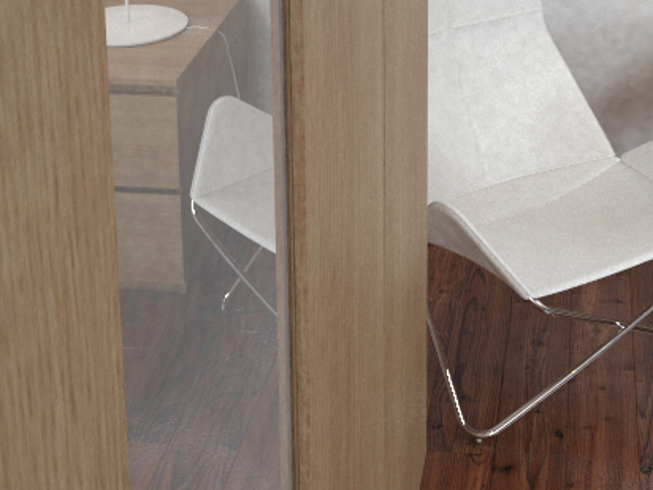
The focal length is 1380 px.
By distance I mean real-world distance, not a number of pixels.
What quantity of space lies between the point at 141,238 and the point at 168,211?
50 millimetres

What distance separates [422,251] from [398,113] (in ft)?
1.36

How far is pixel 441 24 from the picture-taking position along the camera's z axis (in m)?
3.03

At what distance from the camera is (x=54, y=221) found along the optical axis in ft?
2.12

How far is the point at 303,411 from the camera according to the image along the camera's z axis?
1308 millimetres

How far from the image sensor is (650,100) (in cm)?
353

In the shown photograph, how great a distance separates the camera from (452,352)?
304cm

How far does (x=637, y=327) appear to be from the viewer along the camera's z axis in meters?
2.81

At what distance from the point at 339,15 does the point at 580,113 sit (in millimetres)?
1898

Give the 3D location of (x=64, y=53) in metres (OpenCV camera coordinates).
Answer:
(-0.12, -0.08, 0.63)

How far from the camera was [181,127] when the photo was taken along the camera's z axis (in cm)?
87

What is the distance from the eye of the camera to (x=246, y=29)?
1010mm

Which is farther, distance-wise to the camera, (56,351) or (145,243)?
(145,243)

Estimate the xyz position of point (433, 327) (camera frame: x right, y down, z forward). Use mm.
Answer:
(210, 155, 2824)

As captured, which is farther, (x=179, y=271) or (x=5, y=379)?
(x=179, y=271)

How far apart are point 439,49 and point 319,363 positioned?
5.88ft

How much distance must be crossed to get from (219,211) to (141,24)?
0.23 meters

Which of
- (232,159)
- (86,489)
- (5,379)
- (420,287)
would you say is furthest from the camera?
(420,287)

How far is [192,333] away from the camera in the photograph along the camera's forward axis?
0.95 metres

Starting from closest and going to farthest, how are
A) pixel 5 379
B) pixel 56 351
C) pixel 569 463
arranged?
pixel 5 379 → pixel 56 351 → pixel 569 463

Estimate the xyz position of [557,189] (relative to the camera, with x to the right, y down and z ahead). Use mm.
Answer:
(499, -111, 3062)

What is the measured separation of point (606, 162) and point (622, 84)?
0.51m

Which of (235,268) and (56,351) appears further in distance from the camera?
(235,268)
